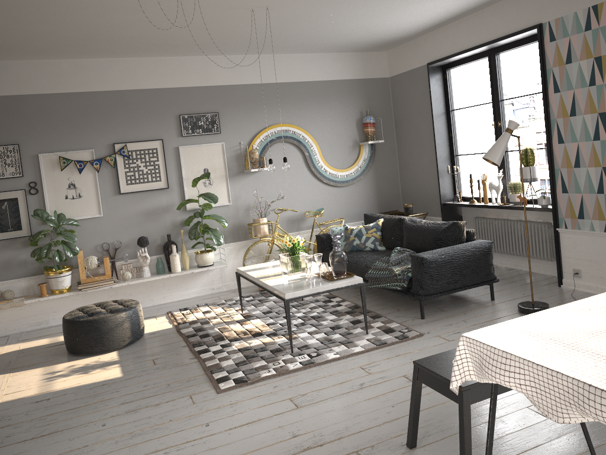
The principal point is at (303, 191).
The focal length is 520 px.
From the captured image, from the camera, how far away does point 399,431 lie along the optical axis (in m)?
2.91

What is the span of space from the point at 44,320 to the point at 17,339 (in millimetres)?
419

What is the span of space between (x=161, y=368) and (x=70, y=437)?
1040mm

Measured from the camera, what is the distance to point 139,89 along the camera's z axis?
20.7ft

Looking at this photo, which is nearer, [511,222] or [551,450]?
[551,450]

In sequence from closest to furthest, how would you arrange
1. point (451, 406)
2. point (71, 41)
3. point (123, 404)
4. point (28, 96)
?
1. point (451, 406)
2. point (123, 404)
3. point (71, 41)
4. point (28, 96)

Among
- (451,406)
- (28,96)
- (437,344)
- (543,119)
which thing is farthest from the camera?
(543,119)

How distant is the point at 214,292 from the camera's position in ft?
21.9

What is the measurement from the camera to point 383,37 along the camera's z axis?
6710 mm

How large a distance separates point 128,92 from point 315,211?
278 centimetres

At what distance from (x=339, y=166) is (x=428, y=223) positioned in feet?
6.97

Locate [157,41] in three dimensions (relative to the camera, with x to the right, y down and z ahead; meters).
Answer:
(-1.57, -1.62, 5.67)

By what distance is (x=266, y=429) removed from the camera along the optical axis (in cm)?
310

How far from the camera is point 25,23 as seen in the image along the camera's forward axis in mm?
4556

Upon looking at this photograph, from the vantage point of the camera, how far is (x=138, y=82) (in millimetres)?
6316

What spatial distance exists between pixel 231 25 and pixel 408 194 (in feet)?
12.0

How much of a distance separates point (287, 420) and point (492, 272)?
272 centimetres

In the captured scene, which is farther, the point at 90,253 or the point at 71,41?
the point at 90,253

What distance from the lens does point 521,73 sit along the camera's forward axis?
145 ft

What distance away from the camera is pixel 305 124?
23.5ft

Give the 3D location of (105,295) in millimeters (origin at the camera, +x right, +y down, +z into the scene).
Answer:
(-2341, 1232, 6193)

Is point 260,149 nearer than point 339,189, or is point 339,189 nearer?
point 260,149

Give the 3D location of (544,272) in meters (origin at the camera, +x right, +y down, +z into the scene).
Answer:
(2.68, 0.90, 5.83)
